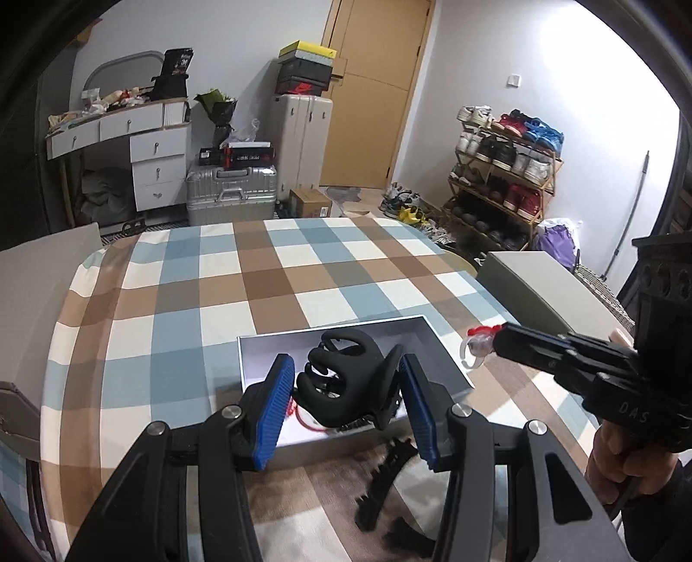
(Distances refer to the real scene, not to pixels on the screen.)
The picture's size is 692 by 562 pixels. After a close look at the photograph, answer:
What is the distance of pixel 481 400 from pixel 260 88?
207.6 centimetres

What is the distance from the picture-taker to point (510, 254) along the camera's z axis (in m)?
0.523

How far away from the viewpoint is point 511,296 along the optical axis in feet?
1.483

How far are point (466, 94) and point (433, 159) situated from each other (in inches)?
26.05

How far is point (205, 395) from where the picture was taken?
0.707 feet

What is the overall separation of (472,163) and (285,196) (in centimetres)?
124.9

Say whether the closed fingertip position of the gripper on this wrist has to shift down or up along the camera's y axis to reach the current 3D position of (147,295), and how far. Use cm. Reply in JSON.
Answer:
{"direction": "up", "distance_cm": 3.5}

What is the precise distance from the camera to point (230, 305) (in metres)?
0.314

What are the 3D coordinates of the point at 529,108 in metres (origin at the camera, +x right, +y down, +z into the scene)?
(1.164, -1.193, 1.072)

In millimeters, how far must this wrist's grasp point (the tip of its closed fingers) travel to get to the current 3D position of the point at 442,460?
75

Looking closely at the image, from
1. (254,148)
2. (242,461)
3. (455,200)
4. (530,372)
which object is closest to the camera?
(242,461)

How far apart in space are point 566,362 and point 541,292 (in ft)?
1.329

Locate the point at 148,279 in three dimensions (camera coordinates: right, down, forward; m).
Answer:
(-0.292, -0.023, 0.313)

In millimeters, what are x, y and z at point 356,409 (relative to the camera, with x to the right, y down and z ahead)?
(4, 47, 104)

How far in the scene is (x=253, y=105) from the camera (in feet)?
4.756

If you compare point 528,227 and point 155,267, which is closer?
point 155,267

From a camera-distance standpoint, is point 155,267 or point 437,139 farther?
point 437,139

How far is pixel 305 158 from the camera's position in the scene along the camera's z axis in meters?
1.429

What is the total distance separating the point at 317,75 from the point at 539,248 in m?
1.617

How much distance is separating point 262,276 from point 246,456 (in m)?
0.335

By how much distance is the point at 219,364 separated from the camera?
9.71 inches

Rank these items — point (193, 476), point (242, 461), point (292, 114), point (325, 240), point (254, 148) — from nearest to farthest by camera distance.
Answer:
1. point (242, 461)
2. point (193, 476)
3. point (325, 240)
4. point (254, 148)
5. point (292, 114)

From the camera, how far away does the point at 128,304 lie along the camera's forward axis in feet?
0.881

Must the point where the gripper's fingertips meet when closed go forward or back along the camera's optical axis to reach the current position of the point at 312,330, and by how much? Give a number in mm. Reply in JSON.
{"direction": "forward", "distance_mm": 95}

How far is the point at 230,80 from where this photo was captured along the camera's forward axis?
123.8cm

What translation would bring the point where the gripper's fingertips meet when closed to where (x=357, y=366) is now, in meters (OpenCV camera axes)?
(0.005, -0.004, -0.017)

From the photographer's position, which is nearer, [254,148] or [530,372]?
[530,372]
